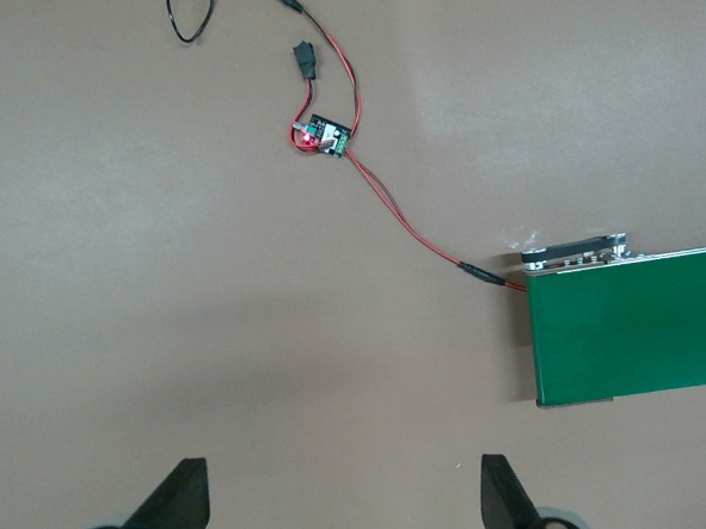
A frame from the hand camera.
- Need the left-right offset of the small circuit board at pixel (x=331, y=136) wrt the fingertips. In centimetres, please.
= 4.2 to the left
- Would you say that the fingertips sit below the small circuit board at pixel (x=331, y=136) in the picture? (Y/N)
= Y.
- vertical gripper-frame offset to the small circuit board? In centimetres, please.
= 20.7 up
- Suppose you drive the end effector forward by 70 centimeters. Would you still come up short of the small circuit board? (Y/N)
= N.
